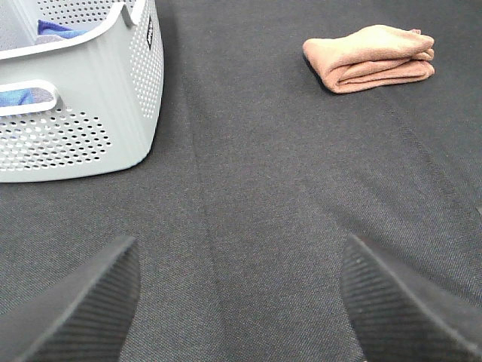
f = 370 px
Give me the range from the camera to the light grey perforated plastic basket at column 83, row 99.
Answer:
Approximately 367 mm
From the wrist camera, does the light grey perforated plastic basket show up left or right of the gripper?
Answer:
Left
